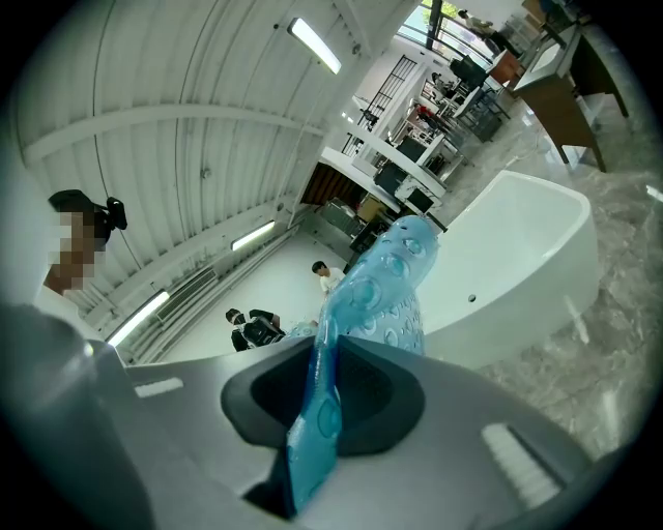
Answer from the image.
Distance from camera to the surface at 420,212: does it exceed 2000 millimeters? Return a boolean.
true
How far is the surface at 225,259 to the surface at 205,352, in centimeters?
223.3 centimeters
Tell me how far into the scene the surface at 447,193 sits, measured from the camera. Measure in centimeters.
268.3 centimeters
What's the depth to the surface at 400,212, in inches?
149.3 inches
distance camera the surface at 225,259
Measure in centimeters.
347.4 centimeters
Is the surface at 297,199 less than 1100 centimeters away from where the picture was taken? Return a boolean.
true
